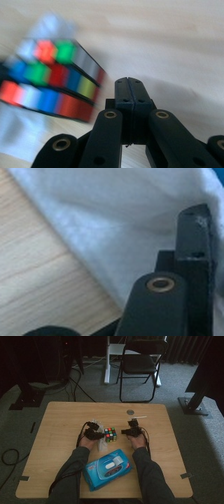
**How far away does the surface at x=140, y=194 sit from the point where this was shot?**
Roughly 9.8 centimeters

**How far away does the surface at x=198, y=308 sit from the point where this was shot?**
Roughly 7.3 centimeters

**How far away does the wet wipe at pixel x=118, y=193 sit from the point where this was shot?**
Roughly 10.1 centimeters

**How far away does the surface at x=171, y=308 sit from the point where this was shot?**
Roughly 6.2 centimeters

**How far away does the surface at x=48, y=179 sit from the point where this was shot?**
Roughly 12.0 centimeters

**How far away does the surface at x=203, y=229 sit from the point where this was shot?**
Roughly 8.0 centimeters

